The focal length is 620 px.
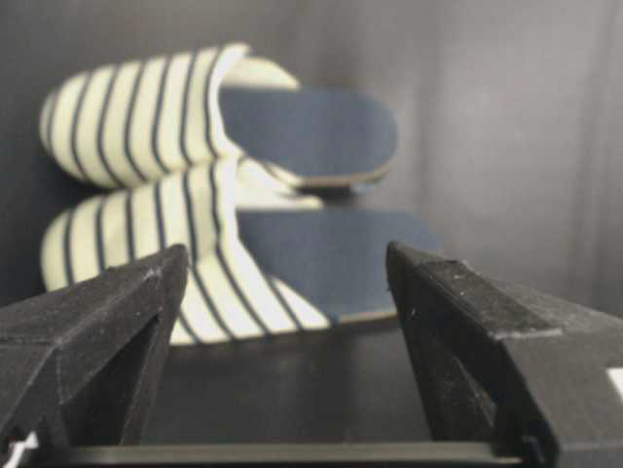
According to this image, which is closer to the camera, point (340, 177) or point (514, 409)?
point (514, 409)

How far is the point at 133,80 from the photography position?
1.430ft

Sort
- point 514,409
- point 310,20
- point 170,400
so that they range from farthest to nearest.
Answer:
point 310,20 → point 170,400 → point 514,409

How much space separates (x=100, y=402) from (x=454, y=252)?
33.9cm

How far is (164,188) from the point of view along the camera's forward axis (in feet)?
1.290

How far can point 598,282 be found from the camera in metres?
0.429

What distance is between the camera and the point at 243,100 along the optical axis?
0.449 metres

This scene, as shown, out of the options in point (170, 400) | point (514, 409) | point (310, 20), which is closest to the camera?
point (514, 409)

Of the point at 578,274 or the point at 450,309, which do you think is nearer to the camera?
the point at 450,309

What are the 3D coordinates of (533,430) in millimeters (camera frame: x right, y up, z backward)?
(29, -25, -78)

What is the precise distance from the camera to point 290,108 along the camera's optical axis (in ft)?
1.483

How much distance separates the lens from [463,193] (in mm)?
455

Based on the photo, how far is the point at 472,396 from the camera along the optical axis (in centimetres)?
12.0

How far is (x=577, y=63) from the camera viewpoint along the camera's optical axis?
52.0 cm

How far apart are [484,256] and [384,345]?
0.098 metres

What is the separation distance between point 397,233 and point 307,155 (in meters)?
0.086

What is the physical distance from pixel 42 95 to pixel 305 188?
217 millimetres

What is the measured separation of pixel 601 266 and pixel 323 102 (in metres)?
0.230

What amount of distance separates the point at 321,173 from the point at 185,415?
187 mm

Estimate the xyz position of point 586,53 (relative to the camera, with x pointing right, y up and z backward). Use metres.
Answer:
(0.245, 0.151, -0.526)

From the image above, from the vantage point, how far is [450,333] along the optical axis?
0.113 meters

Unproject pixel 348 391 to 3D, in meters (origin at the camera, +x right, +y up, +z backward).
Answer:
(0.030, -0.100, -0.384)

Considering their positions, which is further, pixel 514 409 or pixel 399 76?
pixel 399 76
